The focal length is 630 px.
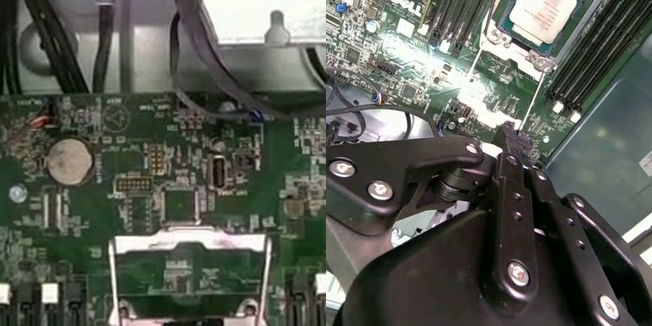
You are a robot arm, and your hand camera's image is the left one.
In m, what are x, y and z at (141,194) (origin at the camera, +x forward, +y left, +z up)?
(0.283, 0.010, -0.014)

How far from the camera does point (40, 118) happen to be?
0.894 ft

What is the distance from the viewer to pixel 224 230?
28.3cm

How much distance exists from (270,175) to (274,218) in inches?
0.74

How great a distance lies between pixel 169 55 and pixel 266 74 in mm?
47

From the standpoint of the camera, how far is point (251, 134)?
11.10 inches

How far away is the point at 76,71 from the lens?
11.46 inches

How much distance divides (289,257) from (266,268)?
1.1 cm

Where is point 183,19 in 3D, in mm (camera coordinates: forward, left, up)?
(210, -7, 49)

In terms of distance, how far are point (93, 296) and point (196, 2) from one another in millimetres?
142

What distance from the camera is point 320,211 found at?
284 millimetres

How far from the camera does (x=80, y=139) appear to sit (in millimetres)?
277

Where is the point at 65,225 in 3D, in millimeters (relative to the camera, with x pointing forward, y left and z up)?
(283, 43, -27)

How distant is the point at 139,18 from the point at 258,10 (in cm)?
10.6

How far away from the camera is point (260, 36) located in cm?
20.0

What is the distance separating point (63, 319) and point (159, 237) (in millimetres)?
56

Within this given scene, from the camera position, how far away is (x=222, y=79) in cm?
22.3

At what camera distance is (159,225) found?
28.2 centimetres
